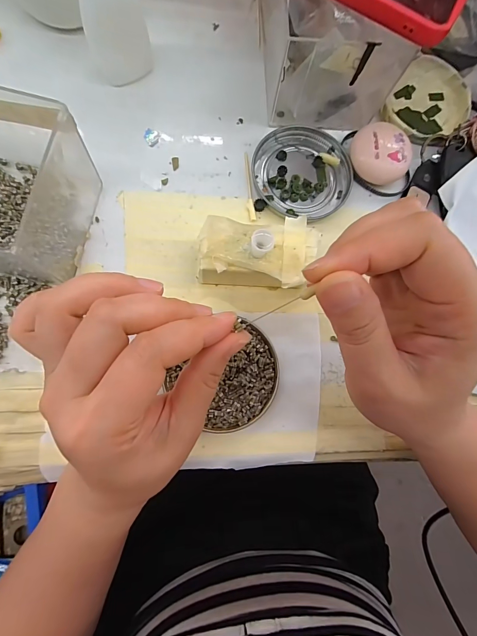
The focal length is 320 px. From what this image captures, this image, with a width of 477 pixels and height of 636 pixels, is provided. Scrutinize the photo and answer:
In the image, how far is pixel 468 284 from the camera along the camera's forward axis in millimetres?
113

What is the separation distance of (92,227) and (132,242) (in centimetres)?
3.0

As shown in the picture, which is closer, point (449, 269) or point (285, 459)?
point (449, 269)

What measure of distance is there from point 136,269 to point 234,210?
8.8 centimetres

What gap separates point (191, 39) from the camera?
28.1cm

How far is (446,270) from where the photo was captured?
11.2cm

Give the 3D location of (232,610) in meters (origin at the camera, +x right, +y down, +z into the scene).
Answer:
(-0.005, 0.235, 0.248)

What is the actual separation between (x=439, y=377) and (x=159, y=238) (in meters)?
0.202

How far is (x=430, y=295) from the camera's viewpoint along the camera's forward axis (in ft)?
0.395

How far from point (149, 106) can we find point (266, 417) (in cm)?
26.1

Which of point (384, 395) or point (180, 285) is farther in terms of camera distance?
point (180, 285)

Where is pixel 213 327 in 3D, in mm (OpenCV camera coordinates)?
(-11, 5, 141)

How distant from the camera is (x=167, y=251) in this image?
0.244m

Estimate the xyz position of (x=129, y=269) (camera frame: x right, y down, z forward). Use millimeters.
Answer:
(-80, -35, 237)

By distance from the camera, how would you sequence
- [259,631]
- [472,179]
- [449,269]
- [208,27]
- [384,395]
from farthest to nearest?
1. [208,27]
2. [472,179]
3. [259,631]
4. [384,395]
5. [449,269]

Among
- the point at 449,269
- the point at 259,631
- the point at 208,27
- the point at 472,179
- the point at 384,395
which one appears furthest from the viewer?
the point at 208,27

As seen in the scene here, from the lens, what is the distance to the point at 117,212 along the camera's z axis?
0.246m

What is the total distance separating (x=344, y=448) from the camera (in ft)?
0.744

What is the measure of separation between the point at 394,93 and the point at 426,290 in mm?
260

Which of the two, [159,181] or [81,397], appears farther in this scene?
[159,181]

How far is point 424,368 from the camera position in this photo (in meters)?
0.132

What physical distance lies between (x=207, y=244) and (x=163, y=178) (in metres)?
0.086

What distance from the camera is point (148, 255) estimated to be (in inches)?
9.49
